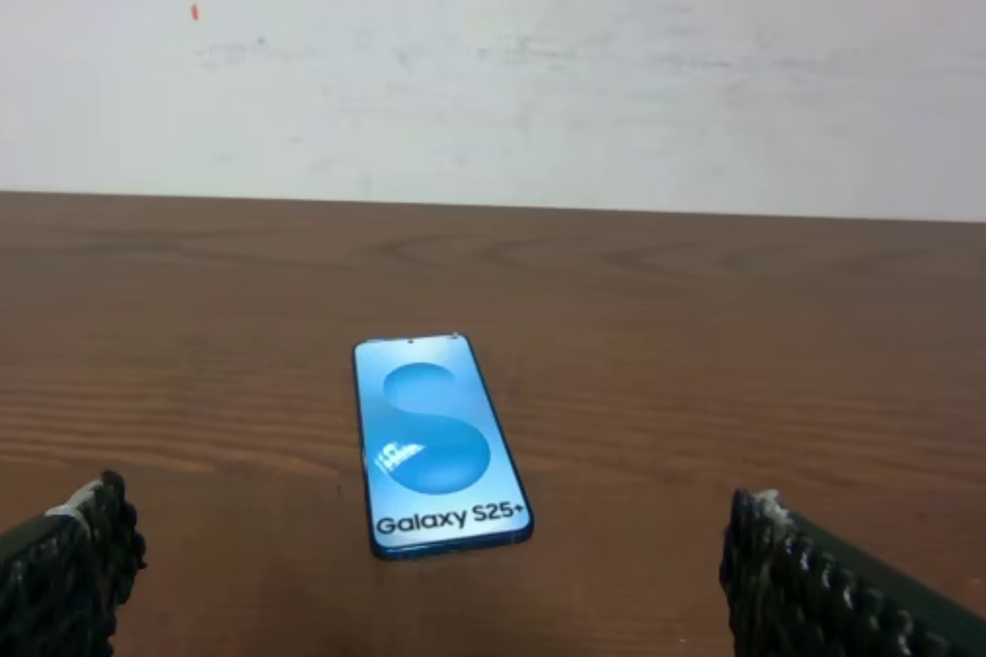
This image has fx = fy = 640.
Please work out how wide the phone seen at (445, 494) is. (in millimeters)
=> 74
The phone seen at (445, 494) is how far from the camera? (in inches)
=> 11.8
